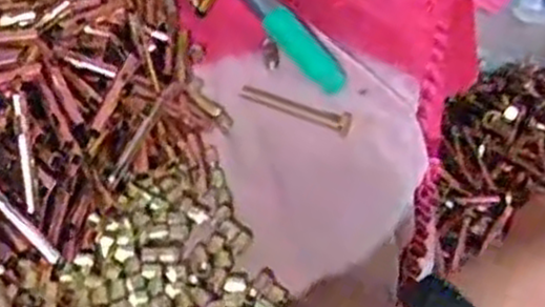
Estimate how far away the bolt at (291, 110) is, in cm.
65.4
